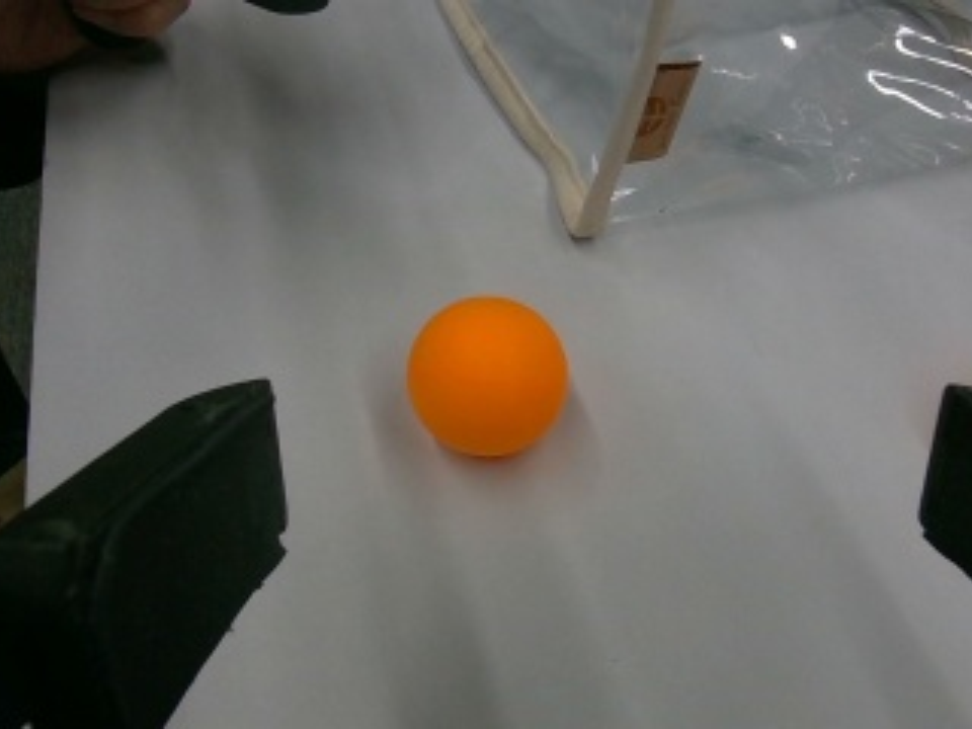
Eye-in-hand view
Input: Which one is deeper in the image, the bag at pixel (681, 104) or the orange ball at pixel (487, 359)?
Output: The bag.
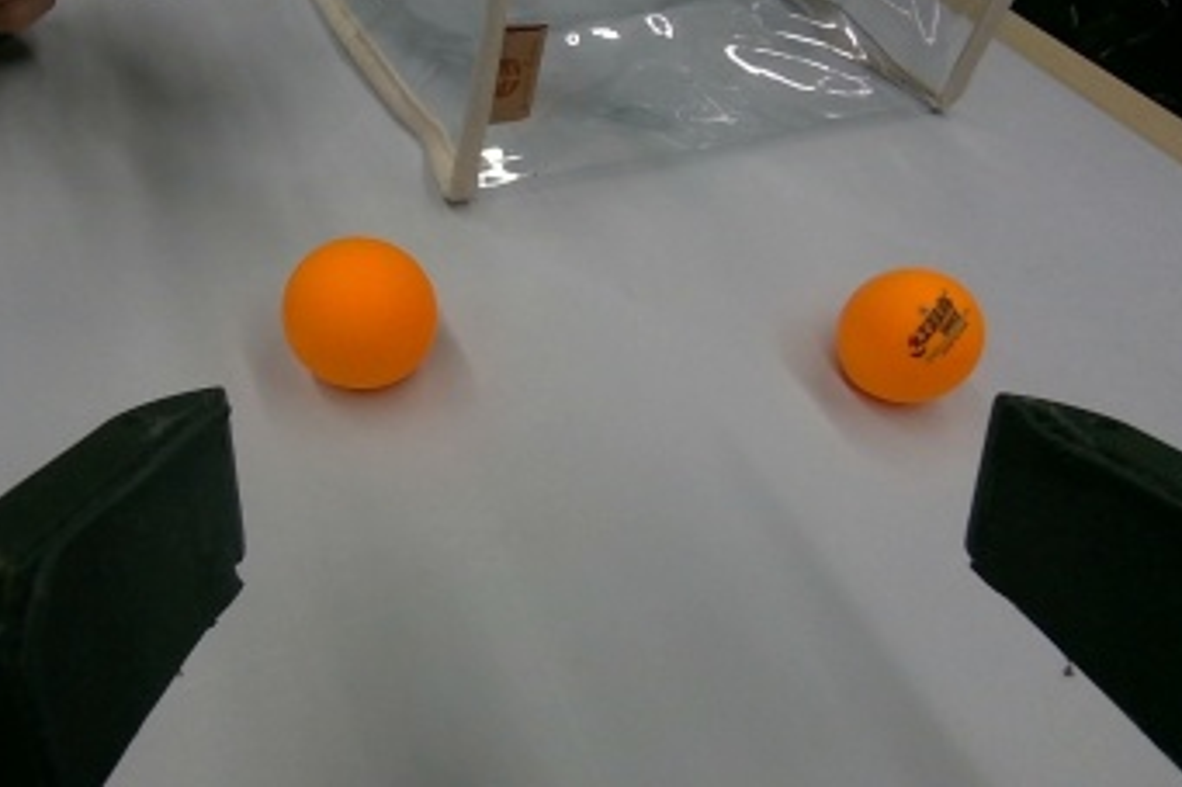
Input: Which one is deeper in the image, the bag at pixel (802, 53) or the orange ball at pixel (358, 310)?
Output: The bag.
